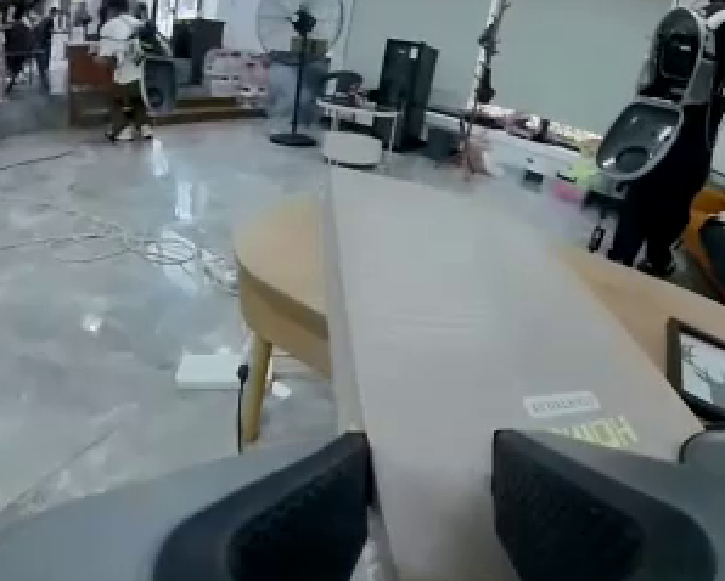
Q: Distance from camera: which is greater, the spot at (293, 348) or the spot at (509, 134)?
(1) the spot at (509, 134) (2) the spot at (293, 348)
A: 1
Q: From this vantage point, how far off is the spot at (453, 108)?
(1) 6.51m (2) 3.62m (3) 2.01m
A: 2
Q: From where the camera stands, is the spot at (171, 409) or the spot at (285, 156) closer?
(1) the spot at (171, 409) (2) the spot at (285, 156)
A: 1
